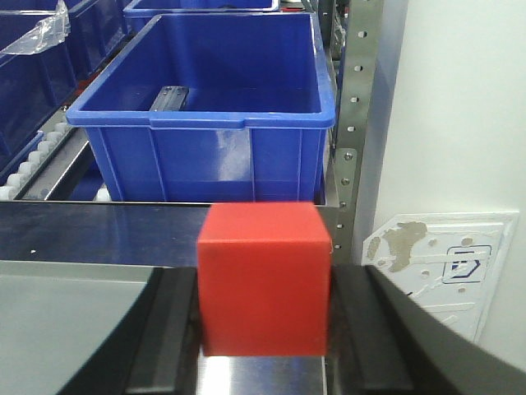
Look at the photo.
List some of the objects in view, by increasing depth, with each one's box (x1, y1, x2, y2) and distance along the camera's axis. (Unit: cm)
- gray metallic object: [333, 0, 407, 264]; 63.7 cm
- gray metallic object: [15, 128, 94, 201]; 69.8 cm
- clear plastic wrap: [0, 0, 70, 55]; 74.9 cm
- blue plastic bin: [0, 14, 76, 170]; 79.9 cm
- gray metallic object: [150, 86, 189, 111]; 82.7 cm
- blue plastic bin: [67, 13, 335, 202]; 89.9 cm
- blue plastic bin: [0, 0, 126, 79]; 105.0 cm

